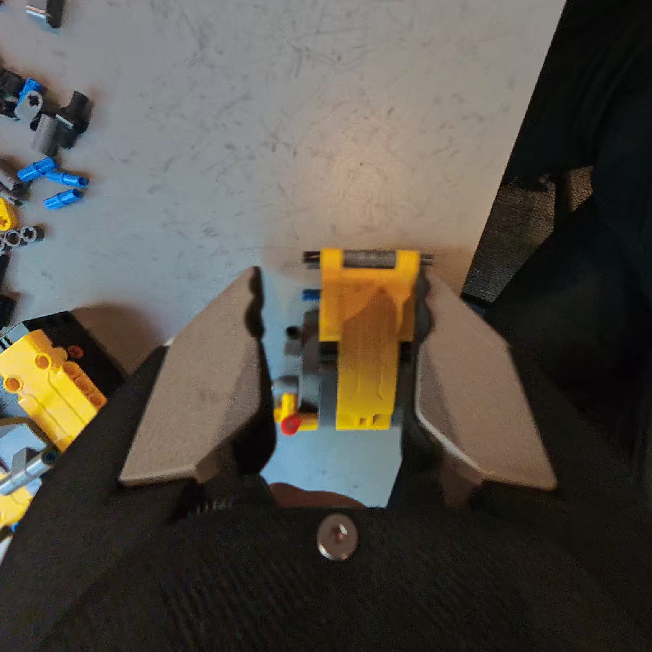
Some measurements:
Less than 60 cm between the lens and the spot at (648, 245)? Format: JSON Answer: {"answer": true}
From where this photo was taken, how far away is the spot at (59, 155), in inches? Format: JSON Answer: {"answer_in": 6.0}
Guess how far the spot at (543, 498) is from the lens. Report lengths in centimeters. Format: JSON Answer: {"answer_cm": 5.9}
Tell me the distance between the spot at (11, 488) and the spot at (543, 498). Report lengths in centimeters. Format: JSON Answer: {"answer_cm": 18.7}
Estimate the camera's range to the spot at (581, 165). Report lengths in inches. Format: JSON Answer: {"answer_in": 14.1}
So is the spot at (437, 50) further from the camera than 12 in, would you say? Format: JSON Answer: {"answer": false}
